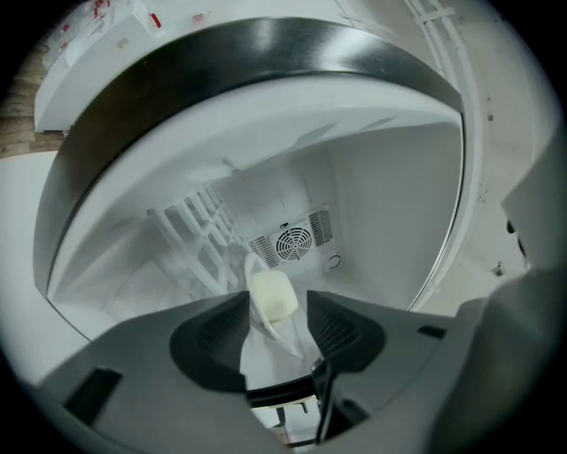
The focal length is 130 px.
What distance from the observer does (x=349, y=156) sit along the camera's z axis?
0.194 m

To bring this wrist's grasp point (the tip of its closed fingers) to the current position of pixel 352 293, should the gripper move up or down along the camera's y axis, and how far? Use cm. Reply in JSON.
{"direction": "down", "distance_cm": 12.4}

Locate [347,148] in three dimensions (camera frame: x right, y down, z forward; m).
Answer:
(0.106, -0.126, 0.187)

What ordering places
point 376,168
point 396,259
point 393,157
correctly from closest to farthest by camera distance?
point 393,157 → point 376,168 → point 396,259

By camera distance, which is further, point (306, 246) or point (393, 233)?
point (306, 246)

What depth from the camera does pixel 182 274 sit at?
0.768 ft

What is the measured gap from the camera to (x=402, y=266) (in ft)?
0.583

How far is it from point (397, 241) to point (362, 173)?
0.124 meters

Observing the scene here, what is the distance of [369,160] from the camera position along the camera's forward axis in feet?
0.532

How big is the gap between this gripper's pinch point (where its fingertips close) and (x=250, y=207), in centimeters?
16.8

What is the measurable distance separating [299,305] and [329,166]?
346mm

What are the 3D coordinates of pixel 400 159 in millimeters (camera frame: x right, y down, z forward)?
(140, -80, 120)

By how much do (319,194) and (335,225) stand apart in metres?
0.091

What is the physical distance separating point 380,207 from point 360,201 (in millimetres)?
45

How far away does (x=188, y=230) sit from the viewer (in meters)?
0.082

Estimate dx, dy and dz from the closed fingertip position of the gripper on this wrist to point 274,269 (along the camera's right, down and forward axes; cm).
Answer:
(-2.8, 4.9, 20.0)

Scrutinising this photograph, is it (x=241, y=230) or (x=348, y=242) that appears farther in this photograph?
(x=348, y=242)

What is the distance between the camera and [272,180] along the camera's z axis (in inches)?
8.96

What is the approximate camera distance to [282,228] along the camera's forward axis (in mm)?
269

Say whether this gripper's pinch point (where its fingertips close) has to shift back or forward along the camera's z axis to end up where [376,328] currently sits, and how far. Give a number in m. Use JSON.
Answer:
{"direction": "back", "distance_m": 0.073}

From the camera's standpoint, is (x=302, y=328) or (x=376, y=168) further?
(x=302, y=328)

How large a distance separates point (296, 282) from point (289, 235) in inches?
6.08

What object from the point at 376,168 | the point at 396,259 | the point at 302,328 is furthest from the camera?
the point at 302,328

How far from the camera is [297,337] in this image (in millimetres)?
259

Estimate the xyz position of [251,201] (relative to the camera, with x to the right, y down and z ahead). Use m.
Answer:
(-0.056, -0.044, 0.233)

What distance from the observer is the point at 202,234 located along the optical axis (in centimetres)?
9.5
